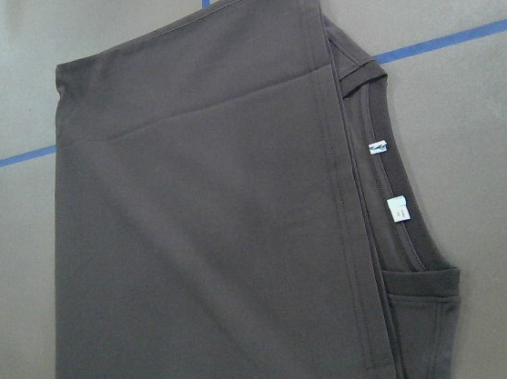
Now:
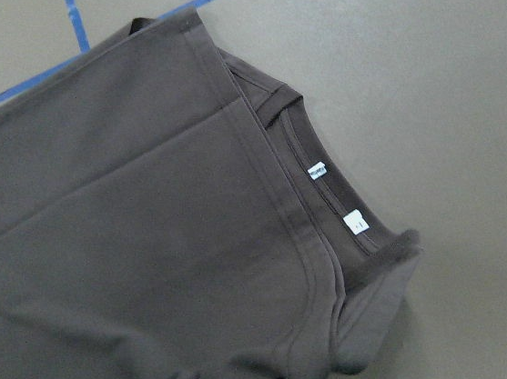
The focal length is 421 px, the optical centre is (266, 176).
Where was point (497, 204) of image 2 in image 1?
out of view
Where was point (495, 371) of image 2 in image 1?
out of view
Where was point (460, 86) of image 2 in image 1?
out of view
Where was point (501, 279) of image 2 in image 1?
out of view
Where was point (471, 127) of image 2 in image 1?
out of view
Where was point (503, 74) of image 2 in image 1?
out of view
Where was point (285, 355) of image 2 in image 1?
out of view
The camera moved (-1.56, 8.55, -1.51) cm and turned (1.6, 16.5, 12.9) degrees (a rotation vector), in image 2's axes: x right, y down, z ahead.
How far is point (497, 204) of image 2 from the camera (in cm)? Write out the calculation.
In image 1: out of view, so can't triangulate
Depth ≈ 30.9 cm
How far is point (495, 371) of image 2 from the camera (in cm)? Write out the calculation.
In image 1: out of view, so can't triangulate
Depth ≈ 28.2 cm
